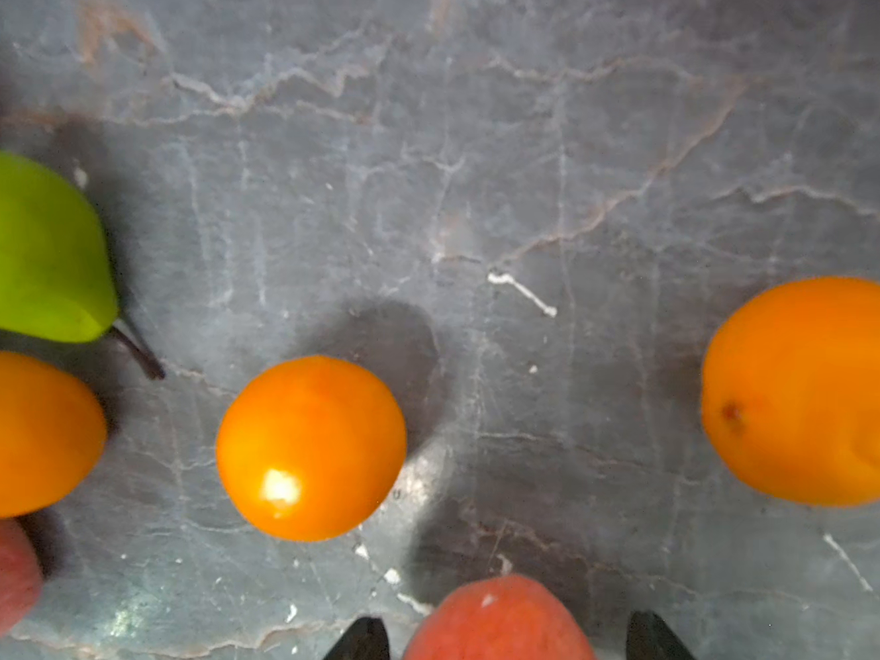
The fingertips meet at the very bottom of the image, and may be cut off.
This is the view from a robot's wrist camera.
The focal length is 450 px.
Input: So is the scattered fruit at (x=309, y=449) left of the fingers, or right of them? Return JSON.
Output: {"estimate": "left"}
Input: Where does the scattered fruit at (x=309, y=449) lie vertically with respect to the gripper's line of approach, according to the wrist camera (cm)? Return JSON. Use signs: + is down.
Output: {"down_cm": -4.6}
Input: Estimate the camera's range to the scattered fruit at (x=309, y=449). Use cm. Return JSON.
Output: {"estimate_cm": 7.4}
